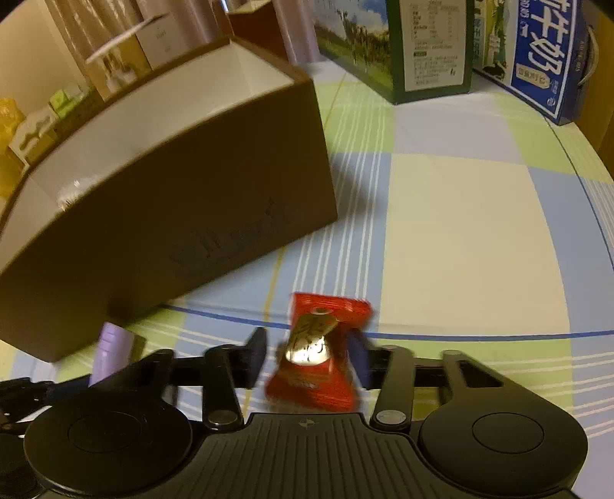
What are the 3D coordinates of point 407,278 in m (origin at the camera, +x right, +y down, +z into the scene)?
(0.069, 0.009, 0.188)

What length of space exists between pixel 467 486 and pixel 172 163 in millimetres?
165

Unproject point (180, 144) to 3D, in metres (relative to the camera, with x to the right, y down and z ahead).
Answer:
(-0.063, -0.060, 0.124)

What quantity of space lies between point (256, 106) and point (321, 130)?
1.68 inches

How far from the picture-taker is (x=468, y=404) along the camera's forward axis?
5.7cm

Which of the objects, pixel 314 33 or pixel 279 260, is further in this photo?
pixel 314 33

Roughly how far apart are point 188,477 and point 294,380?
9.5cm

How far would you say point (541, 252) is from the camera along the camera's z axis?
171 mm

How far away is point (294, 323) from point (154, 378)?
0.090m

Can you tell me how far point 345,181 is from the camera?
0.246 meters

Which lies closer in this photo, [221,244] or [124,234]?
[124,234]

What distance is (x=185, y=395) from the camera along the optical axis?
0.573 ft

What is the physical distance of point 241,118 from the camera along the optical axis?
12.8 centimetres

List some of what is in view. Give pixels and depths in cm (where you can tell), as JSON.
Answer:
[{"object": "tube", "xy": [111, 355], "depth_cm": 17.6}, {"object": "checked tablecloth", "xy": [461, 238], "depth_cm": 19.4}, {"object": "blue milk carton", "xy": [545, 54]}, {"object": "green carton", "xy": [418, 42], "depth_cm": 22.9}]

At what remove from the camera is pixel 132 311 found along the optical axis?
0.671 ft

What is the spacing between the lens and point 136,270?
17.4cm

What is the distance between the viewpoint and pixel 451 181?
0.223 meters
